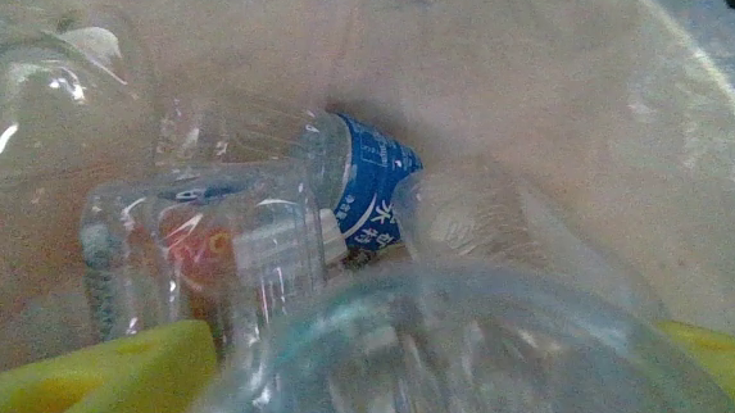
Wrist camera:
Side offset from my fingertips to the blue-capped bottle seen at <354, 162>, in centimetres?
Answer:
Left by 2.8 cm.
How far is the bin seen at <503, 1> from the end effector fingertips, in centimetres?
Answer:
10.3 cm.
If we only count the gripper's forward direction, how far is the blue-capped bottle seen at <354, 162> from the fingertips, in centimetres?
Answer:
13.7 cm.
